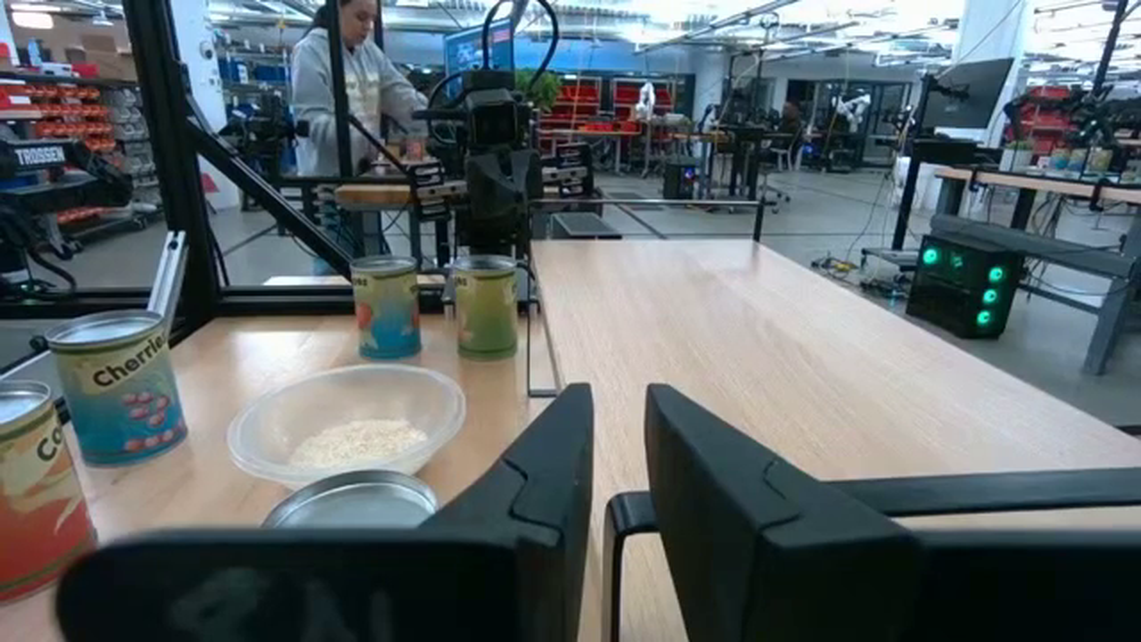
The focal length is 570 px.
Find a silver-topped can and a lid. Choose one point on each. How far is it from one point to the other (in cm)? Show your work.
Silver-topped can: pixel (385, 293), depth ≈ 59.0 cm
Lid: pixel (366, 498), depth ≈ 23.9 cm
Gap across the image ≈ 14.6 cm
Depth gap = 59.0 − 23.9 = 35.1 cm
Straight-line distance = √(gap across the image² + depth gap²) = √(14.6² + 35.1²) = 38.0 cm
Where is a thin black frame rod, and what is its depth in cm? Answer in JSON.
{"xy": [339, 95], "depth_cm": 193.6}
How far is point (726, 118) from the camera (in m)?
4.959
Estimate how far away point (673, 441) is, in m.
0.089
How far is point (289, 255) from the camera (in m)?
2.926
